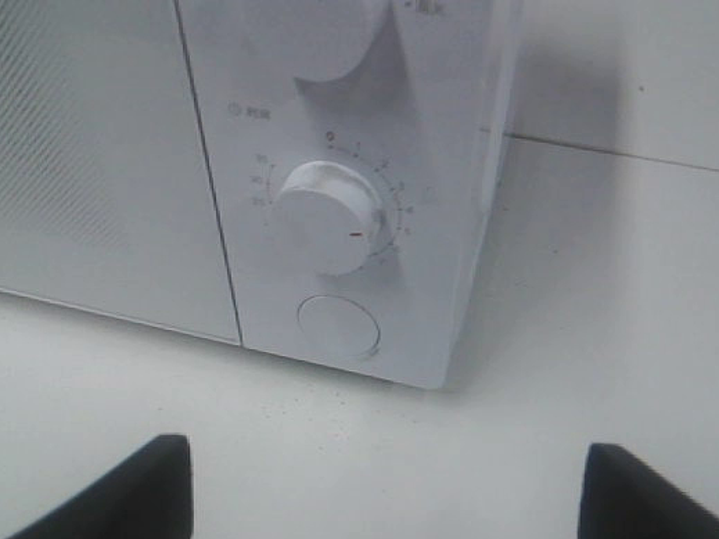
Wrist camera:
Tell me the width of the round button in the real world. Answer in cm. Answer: 3.4cm.
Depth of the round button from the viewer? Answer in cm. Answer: 28.3cm.
